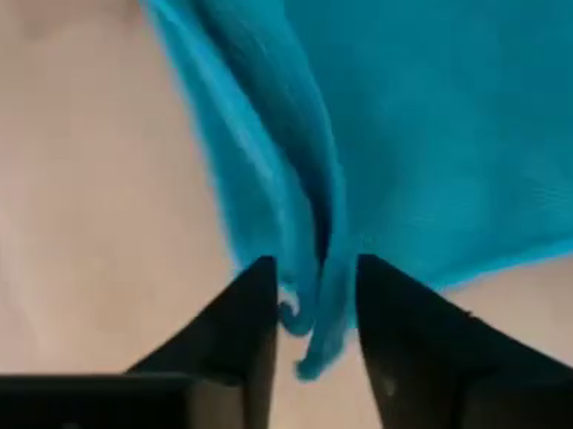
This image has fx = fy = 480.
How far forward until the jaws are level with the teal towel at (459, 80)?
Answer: 2.7 centimetres.
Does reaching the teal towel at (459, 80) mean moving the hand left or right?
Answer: Right.
